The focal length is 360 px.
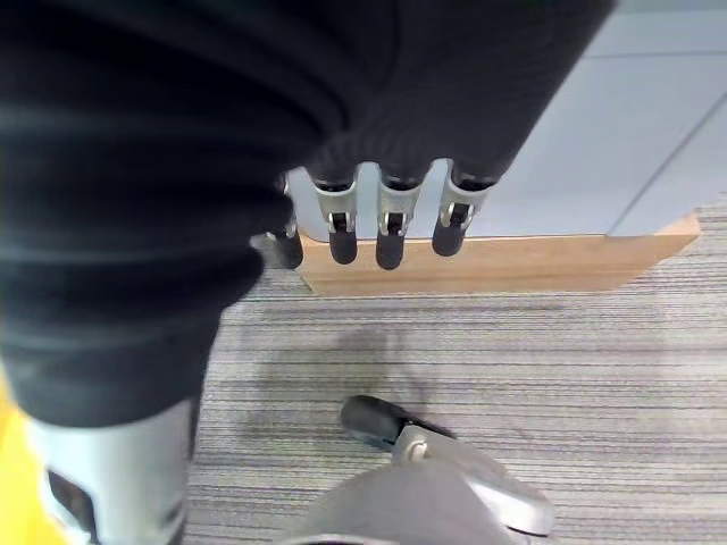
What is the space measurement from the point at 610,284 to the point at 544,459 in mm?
289

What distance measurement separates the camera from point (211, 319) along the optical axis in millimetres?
77

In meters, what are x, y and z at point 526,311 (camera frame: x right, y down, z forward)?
(0.303, 0.035, 0.603)

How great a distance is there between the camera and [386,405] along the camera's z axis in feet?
1.819

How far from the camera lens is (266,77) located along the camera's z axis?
5.6cm

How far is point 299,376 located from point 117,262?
0.566 metres

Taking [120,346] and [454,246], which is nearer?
[120,346]

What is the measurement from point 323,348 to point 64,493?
53.3 centimetres

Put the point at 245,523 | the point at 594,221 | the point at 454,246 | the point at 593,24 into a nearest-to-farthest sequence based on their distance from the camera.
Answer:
the point at 593,24
the point at 454,246
the point at 594,221
the point at 245,523

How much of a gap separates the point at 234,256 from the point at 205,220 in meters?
0.010

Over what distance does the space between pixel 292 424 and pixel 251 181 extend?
56.9 centimetres

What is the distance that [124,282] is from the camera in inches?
2.40

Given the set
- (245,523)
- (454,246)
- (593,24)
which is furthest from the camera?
(245,523)

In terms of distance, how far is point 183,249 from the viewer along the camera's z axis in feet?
0.208

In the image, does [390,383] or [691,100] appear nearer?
[691,100]

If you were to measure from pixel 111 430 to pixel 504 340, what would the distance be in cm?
60.7

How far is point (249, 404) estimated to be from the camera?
0.602 metres

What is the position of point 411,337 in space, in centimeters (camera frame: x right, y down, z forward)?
(11.2, 8.0, 60.9)

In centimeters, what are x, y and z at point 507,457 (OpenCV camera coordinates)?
(24.2, 24.9, 54.0)

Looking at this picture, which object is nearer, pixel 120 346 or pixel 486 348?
pixel 120 346

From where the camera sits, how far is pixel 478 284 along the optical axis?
58.3 centimetres

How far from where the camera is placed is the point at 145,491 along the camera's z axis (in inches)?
3.60

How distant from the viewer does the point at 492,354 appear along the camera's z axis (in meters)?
0.587
